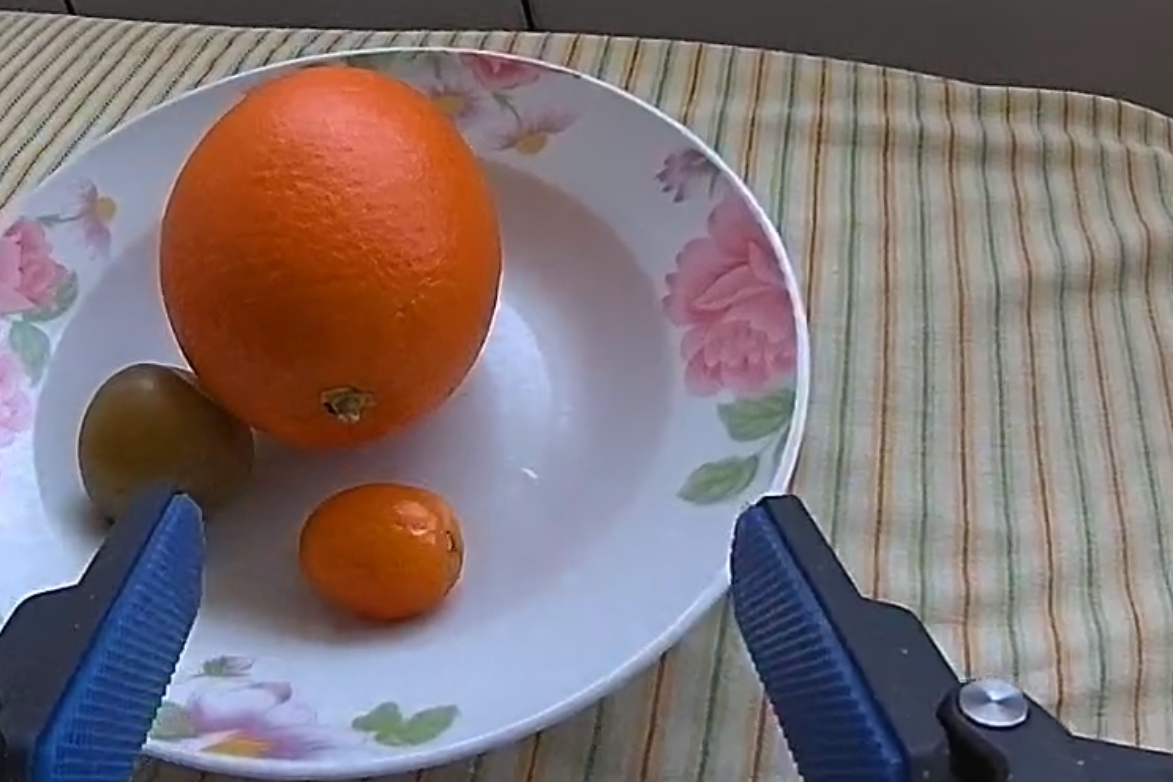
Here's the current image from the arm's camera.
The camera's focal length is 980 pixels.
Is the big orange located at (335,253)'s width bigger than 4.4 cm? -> Yep.
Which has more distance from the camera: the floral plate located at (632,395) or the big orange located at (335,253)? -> The floral plate.
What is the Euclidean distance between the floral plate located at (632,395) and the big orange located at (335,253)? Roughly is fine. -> 0.07 m.
